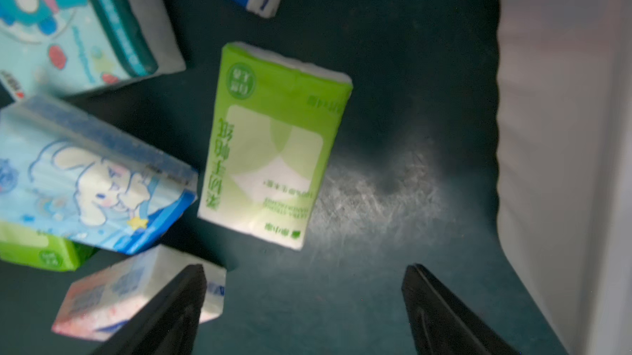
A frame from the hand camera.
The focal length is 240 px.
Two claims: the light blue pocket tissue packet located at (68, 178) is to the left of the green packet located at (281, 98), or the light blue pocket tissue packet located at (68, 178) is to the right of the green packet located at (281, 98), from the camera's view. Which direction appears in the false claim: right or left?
Right
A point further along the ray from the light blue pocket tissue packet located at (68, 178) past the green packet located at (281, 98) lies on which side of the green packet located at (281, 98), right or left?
Right
